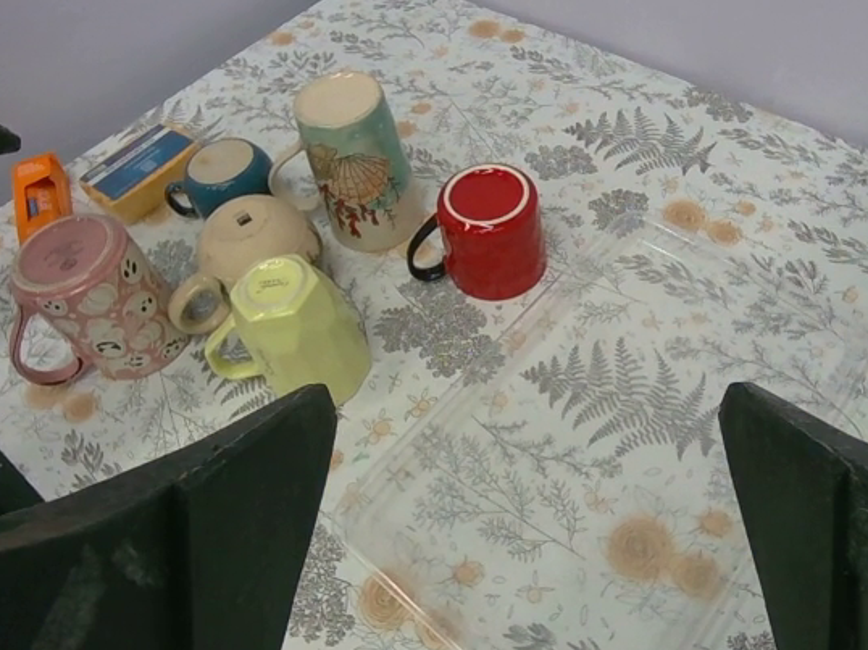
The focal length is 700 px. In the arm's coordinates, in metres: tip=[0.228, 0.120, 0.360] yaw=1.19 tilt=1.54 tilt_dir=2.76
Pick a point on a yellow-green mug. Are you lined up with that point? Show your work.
Yellow-green mug: at (300, 328)
Going straight down, the gripper lands: below the picture
Error right in the picture: about -0.179 m
Error up in the picture: about 0.213 m
Picture right, in the arm's axes = (cos(yaw), sin(yaw)) = (cos(1.19), sin(1.19)) = (0.372, 0.928)
Picture up, in the arm's axes = (-sin(yaw), cos(yaw)) = (-0.928, 0.372)
Move = error right * picture right + error up * picture up = -0.179 * (0.372, 0.928) + 0.213 * (-0.928, 0.372) = (-0.264, -0.087) m
Target = tip + move = (0.228, 0.120) + (-0.264, -0.087) = (-0.036, 0.033) m
Distance to move = sqrt((-0.264)^2 + (-0.087)^2) = 0.278 m
Lined up (within 0.02 m)? 0.278 >= 0.02, so no
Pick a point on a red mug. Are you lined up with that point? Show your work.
Red mug: at (494, 231)
Going straight down, the gripper lands: below the picture
Error right in the picture: about -0.048 m
Error up in the picture: about 0.309 m
Picture right, in the arm's axes = (cos(yaw), sin(yaw)) = (cos(1.19), sin(1.19)) = (0.372, 0.928)
Picture up, in the arm's axes = (-sin(yaw), cos(yaw)) = (-0.928, 0.372)
Move = error right * picture right + error up * picture up = -0.048 * (0.372, 0.928) + 0.309 * (-0.928, 0.372) = (-0.305, 0.070) m
Target = tip + move = (0.228, 0.120) + (-0.305, 0.070) = (-0.077, 0.190) m
Distance to move = sqrt((-0.305)^2 + 0.070^2) = 0.313 m
Lined up (within 0.02 m)? 0.313 >= 0.02, so no
